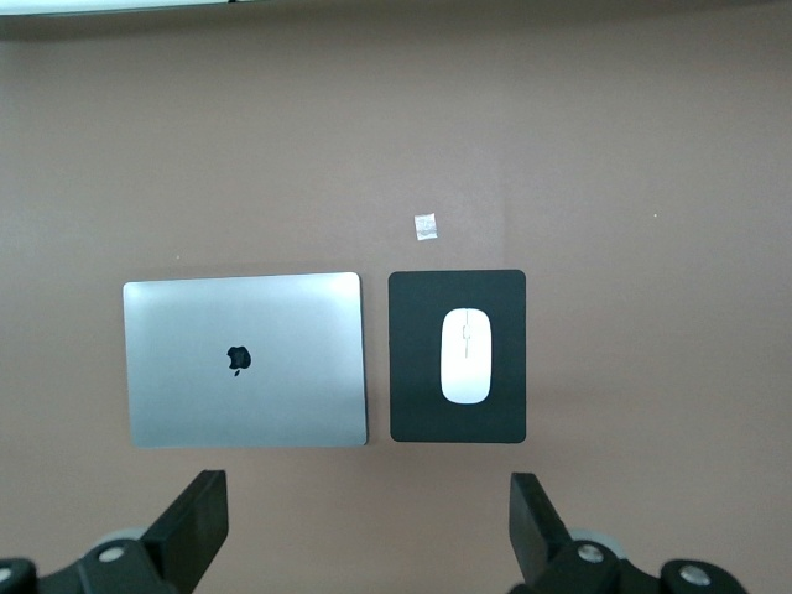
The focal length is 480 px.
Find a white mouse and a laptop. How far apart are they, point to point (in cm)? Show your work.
White mouse: pixel (465, 352), depth ≈ 57.4 cm
Laptop: pixel (249, 361), depth ≈ 59.0 cm
Difference across the image ≈ 26.5 cm
Depth difference = 59.0 - 57.4 = 1.6 cm
Straight-line distance = √(difference across the image² + depth difference²) = √(26.5² + 1.6²) = 26.5 cm
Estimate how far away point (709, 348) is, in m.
0.55
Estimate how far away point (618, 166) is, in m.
0.55
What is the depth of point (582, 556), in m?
0.10
